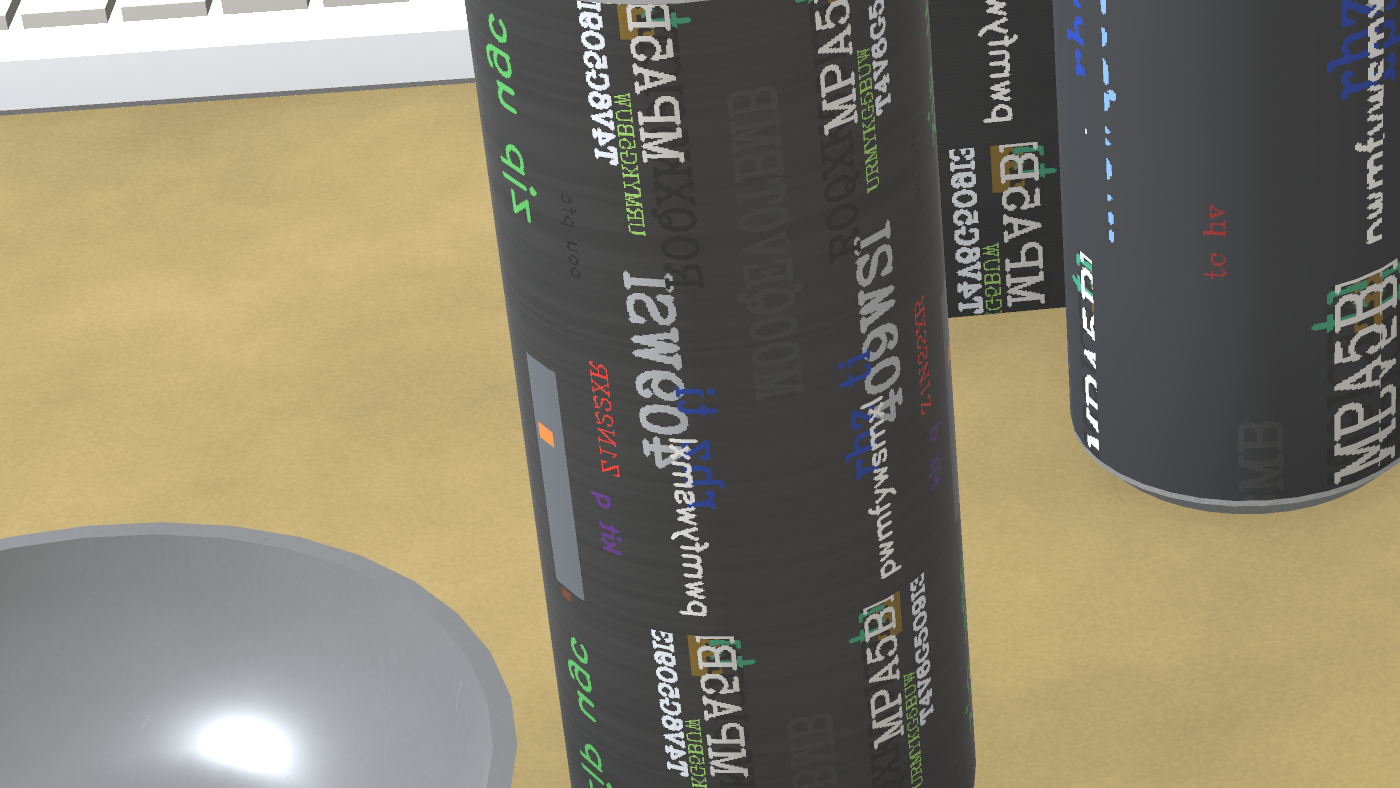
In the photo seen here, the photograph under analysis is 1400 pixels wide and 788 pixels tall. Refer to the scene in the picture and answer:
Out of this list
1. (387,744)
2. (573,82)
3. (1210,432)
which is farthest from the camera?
(1210,432)

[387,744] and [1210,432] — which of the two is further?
[1210,432]

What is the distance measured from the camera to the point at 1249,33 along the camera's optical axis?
48.0 cm

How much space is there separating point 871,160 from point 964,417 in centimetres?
15.4

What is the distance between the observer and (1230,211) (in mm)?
494

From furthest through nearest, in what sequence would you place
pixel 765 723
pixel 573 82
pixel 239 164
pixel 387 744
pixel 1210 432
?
pixel 239 164 → pixel 1210 432 → pixel 387 744 → pixel 765 723 → pixel 573 82

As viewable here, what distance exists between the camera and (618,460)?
421 mm

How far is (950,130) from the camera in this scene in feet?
1.845

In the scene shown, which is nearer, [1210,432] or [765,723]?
[765,723]

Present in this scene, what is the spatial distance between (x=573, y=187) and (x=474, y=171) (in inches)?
9.40

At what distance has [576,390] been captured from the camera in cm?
41.9

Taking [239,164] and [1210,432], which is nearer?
[1210,432]

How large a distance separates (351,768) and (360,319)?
0.457 ft

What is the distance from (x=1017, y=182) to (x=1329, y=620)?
101mm

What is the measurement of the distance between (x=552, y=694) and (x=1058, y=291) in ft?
0.406

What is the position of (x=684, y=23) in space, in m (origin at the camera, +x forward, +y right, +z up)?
(0.388, -0.002, 0.040)

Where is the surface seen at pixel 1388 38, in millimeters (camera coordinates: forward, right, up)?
(487, 93, 48)

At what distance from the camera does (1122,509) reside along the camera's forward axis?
52.9 cm

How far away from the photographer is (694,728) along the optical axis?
438 millimetres

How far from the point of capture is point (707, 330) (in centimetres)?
40.8

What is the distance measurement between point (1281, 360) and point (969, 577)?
0.178ft

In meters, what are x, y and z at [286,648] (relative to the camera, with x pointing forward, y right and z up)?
(0.486, -0.056, -0.034)

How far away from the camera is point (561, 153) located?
1.319ft
